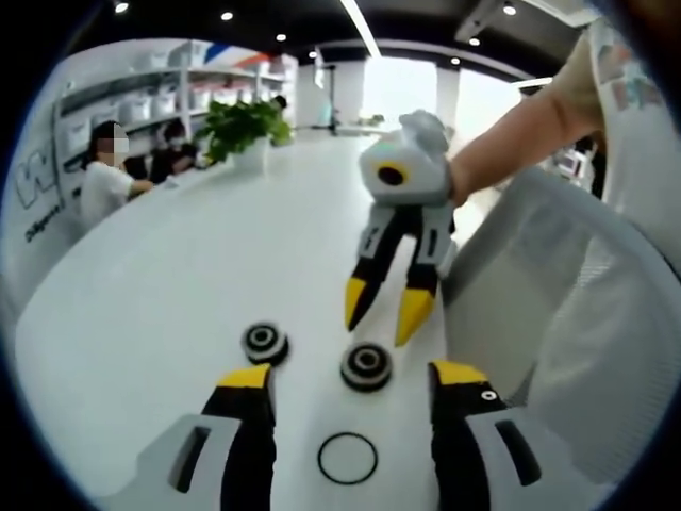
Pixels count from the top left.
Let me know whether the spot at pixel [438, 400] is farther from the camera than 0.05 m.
yes
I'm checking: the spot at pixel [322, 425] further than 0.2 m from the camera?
no
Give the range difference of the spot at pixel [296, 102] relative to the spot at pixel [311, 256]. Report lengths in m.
The spot at pixel [296, 102] is farther by 3.641 m.
